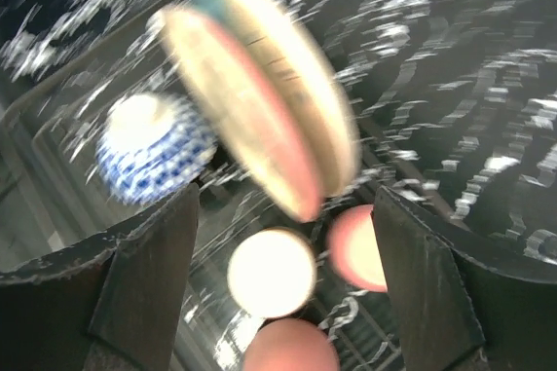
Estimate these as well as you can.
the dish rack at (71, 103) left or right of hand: left
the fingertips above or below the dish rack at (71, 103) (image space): below
